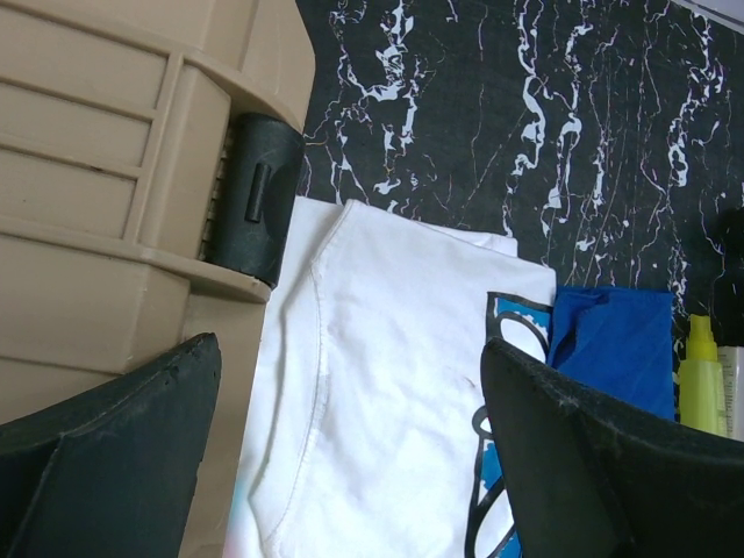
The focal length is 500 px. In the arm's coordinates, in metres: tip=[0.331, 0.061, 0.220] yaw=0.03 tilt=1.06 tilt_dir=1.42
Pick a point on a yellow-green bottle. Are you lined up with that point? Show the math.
Yellow-green bottle: pixel (702, 378)
Going straight down, the gripper lands at: (261, 352)
Error right in the image ≈ 0.373 m
Error up in the image ≈ -0.019 m
Image right, in the arm's axes = (cos(yaw), sin(yaw)) = (cos(0.03), sin(0.03)) = (1.000, 0.030)
Image up, in the arm's axes = (-sin(yaw), cos(yaw)) = (-0.030, 1.000)
Move = error right * image right + error up * image up = 0.373 * (1.000, 0.030) + (-0.019) * (-0.030, 1.000) = (0.374, -0.008) m
Target = tip + move = (0.331, 0.061) + (0.374, -0.008) = (0.705, 0.053) m
Length of the move = sqrt(0.374^2 + (-0.008)^2) = 0.374 m
Lined up (within 0.02 m)? 0.374 >= 0.02, so no
